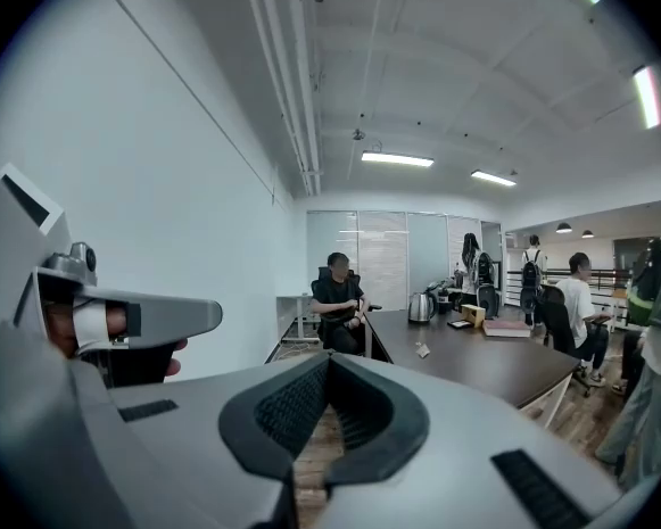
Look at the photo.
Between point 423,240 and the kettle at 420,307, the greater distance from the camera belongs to point 423,240.
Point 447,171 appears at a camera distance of 3.50 m.
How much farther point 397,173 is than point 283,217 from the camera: 0.80 m.
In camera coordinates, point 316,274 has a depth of 3.58 m.
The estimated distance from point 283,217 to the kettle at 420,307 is 2.50 m.
